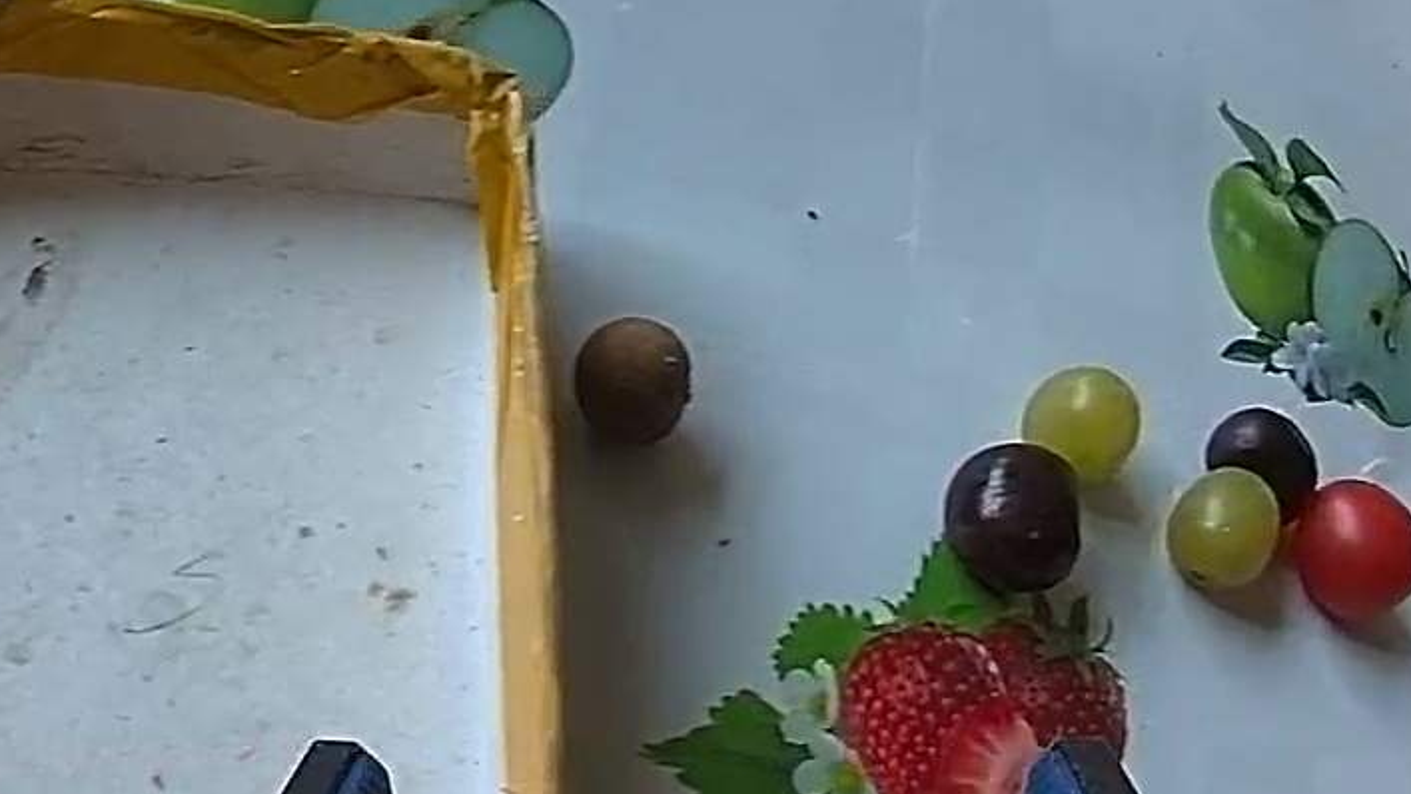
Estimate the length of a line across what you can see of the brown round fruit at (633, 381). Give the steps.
True size: about 2.3 cm
Endpoints: (633, 316), (633, 449)
Size in the image = 449 - 316 = 133 px
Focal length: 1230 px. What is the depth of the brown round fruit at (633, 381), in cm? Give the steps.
Distance = focal length * true size / size in the image = 1230 * 2.3 / 133 = 21.3 cm
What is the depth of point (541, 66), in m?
0.251
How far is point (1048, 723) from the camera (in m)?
0.224
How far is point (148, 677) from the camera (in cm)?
17.9
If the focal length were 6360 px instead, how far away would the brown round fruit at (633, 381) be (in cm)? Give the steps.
Distance = focal length * true size / size in the image = 6360 * 2.3 / 133 = 110.0 cm
